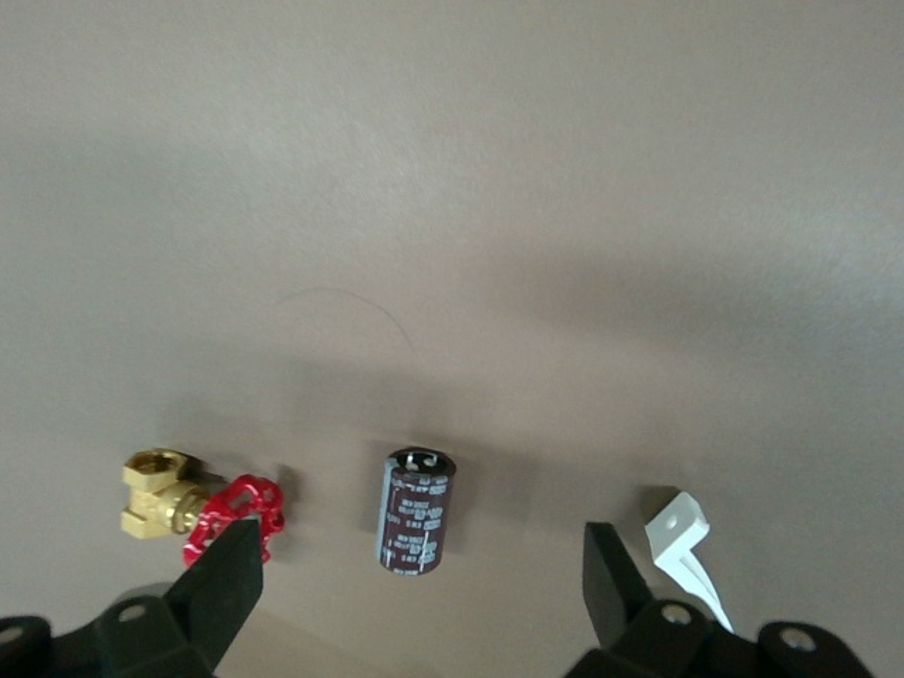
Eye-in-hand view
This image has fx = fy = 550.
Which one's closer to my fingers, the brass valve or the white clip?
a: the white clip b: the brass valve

a

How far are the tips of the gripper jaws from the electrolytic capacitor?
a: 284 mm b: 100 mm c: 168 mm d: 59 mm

d

